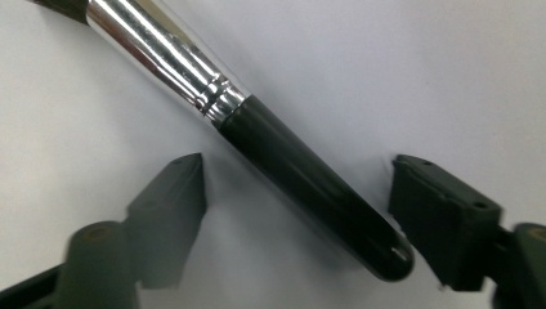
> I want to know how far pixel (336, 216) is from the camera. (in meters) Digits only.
0.079
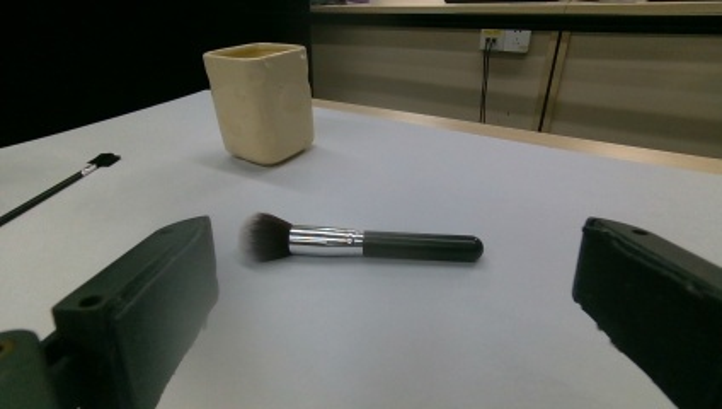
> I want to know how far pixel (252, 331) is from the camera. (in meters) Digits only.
0.207
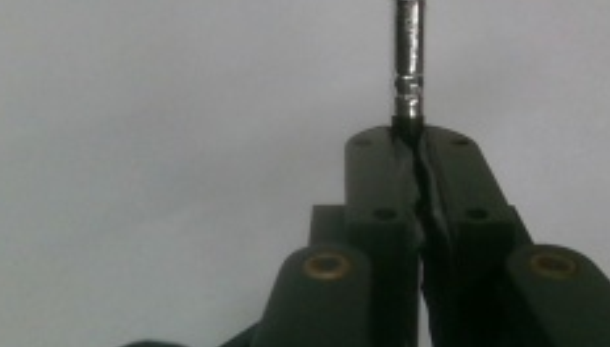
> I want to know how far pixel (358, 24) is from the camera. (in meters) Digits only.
0.178
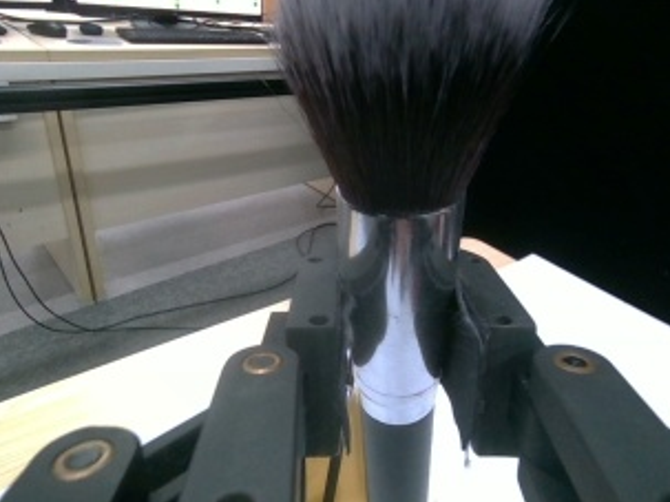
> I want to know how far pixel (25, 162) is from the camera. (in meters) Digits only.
1.176
